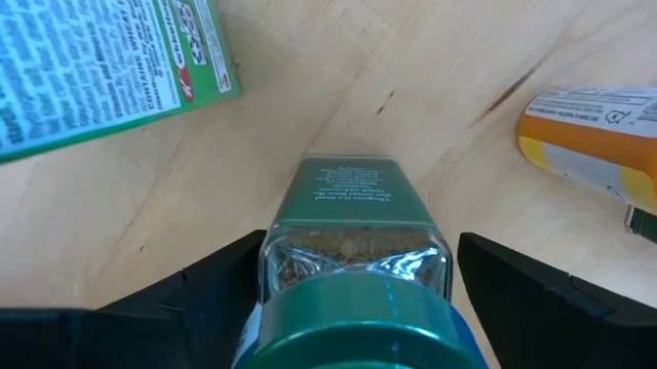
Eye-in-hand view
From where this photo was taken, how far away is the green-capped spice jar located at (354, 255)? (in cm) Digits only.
7.3
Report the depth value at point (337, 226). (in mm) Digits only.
79
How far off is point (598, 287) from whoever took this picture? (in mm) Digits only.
68
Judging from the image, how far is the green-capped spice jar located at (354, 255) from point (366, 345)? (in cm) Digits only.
2.3
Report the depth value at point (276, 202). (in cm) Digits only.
15.4
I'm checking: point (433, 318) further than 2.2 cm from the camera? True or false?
true
